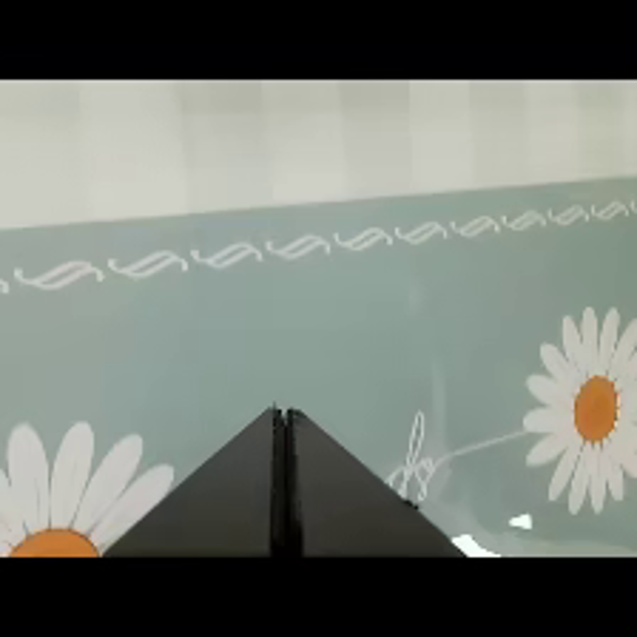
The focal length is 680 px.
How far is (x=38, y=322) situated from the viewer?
26.0cm

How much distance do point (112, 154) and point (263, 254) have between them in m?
0.076

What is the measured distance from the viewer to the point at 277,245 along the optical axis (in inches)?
12.02

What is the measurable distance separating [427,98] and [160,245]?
15.6 cm

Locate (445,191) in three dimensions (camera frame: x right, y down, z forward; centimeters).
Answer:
(7.5, -7.0, 34.7)

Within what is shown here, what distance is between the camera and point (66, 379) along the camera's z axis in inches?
10.47

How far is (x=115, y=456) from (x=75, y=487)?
19 millimetres

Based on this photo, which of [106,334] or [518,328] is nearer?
[106,334]

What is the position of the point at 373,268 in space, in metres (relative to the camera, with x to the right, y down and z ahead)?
(0.037, -0.029, 0.330)

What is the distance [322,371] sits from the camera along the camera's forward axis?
0.319 meters

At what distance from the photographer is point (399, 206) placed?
335mm

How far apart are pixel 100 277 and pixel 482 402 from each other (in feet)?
0.686

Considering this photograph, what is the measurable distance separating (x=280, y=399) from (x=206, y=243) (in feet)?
0.255

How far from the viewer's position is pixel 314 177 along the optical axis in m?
0.312

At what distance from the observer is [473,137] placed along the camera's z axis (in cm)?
35.4

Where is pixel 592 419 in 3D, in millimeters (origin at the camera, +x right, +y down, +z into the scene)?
(176, 54, 406)

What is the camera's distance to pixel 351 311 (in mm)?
325

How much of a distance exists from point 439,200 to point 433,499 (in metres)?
0.153

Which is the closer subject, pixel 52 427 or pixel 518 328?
pixel 52 427

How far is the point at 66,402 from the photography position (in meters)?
0.266
